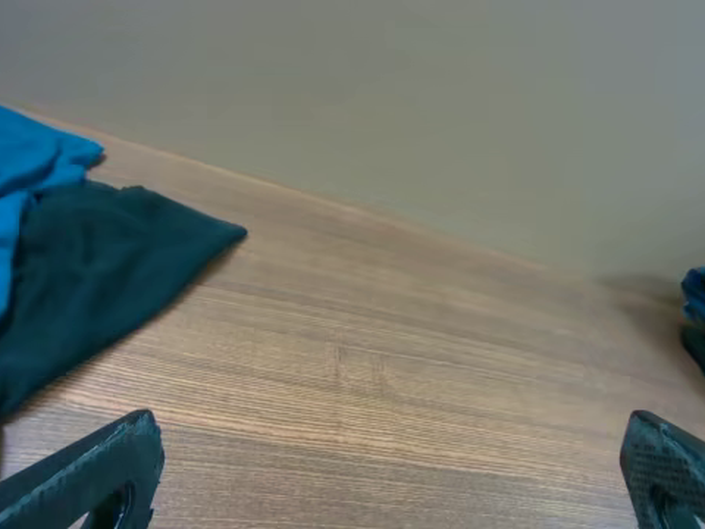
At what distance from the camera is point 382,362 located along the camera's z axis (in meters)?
0.394

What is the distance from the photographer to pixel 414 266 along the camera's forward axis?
0.555 m

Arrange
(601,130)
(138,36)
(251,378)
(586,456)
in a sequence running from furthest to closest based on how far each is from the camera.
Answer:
(601,130) → (138,36) → (586,456) → (251,378)

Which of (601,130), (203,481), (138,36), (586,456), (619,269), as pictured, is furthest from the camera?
(619,269)

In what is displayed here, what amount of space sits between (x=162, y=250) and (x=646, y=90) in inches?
22.88

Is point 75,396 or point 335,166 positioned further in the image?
point 335,166

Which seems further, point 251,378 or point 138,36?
point 138,36

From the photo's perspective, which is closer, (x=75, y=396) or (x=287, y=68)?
(x=75, y=396)

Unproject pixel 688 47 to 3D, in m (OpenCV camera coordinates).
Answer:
(0.402, -0.260, 0.532)

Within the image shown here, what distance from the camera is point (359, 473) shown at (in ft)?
0.975

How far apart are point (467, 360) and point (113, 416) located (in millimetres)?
284

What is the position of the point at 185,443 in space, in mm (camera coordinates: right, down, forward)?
(-94, 102, 279)

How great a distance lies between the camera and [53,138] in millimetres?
491

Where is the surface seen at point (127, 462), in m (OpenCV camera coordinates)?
(-0.039, 0.035, 0.087)

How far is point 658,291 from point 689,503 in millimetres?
800

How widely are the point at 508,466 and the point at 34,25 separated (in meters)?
0.616

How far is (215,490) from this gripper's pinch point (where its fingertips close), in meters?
0.204

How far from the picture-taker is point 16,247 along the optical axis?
341 millimetres

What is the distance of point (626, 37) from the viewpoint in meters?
0.525

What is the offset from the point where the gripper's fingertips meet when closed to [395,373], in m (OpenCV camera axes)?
(0.028, 0.055, 0.291)

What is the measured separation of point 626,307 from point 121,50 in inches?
28.49

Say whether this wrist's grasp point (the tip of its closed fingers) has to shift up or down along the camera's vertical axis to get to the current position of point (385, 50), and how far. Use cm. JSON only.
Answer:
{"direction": "up", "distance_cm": 27.4}

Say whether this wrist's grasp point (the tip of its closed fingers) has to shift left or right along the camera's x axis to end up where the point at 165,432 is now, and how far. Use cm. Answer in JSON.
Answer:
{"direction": "left", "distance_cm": 11.4}

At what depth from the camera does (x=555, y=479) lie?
1.123ft

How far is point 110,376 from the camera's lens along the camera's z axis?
301mm

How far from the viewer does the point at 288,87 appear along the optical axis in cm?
55.4

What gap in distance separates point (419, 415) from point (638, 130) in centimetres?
49.0
